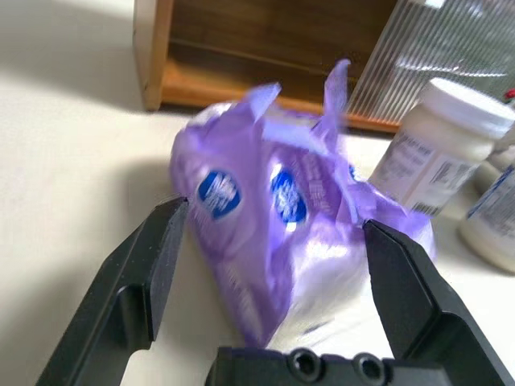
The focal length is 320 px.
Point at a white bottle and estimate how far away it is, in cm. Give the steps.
Position in the image: (449, 132)
Edge pixels: (402, 121), (475, 169)
Size in pixels = √((475 − 402)² + (169 − 121)²) = 87 px
True size ≈ 5.1 cm
Distance from the camera = focal length × true size / size in pixels = 320 × 5.1 / 87 = 18.8 cm
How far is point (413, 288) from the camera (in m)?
0.08
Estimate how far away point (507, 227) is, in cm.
21.9
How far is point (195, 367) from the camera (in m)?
0.12
